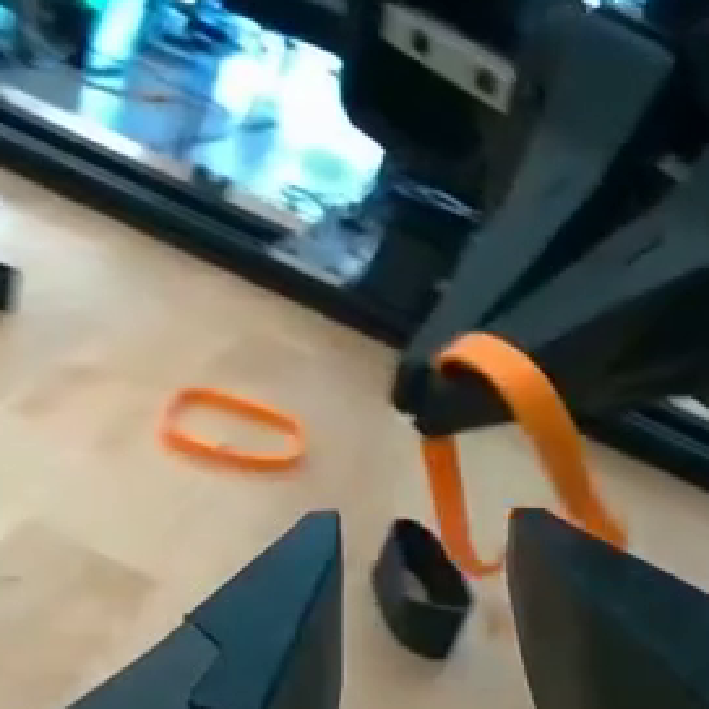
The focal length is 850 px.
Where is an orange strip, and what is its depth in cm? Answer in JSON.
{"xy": [188, 444], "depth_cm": 35.1}
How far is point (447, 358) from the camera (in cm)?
12.6
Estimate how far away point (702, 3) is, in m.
0.167
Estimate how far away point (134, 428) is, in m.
0.348
